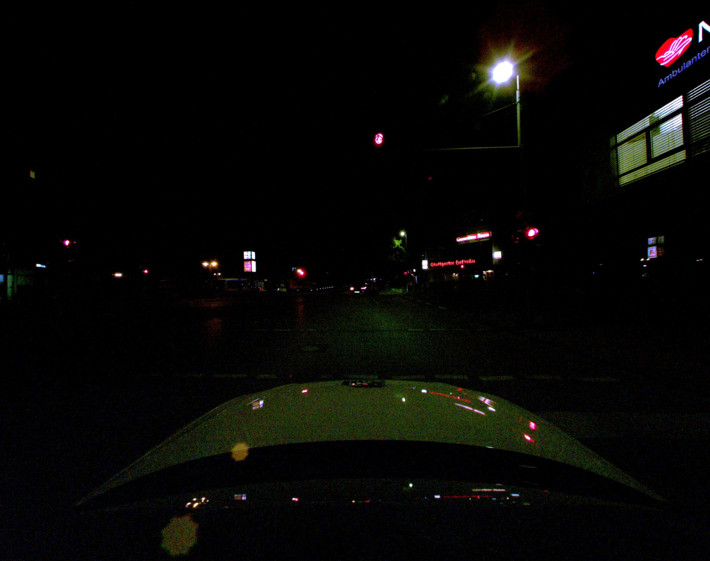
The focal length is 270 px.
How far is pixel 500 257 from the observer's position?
106 ft

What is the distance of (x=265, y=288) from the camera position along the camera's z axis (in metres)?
53.4

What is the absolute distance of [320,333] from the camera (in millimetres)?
7798

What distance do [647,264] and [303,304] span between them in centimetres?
1933

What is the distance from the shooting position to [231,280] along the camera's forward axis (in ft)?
167

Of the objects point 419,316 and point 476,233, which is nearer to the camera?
point 419,316

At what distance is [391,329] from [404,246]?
33.4 metres

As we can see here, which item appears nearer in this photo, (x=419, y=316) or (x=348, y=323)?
(x=348, y=323)

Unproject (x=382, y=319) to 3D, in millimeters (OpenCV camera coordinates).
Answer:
(892, 1578, 10447)

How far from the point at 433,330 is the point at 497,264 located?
1201 inches

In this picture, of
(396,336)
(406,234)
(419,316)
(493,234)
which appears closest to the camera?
(396,336)

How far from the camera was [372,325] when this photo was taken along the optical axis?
8958mm

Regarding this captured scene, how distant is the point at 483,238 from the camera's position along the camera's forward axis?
3397 centimetres

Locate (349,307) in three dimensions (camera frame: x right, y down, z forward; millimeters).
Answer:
(-589, 1664, 15478)

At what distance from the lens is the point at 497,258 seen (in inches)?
1309

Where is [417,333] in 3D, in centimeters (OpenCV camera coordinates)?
(166, 155, 764)

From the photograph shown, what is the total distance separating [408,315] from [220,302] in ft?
59.4

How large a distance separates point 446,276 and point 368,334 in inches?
1406

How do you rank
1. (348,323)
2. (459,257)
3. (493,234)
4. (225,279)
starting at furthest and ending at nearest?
(225,279), (459,257), (493,234), (348,323)

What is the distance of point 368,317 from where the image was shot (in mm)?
11327

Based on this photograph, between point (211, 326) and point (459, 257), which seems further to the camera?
point (459, 257)

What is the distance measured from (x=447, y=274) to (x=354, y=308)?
104 ft

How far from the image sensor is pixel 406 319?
34.5 ft
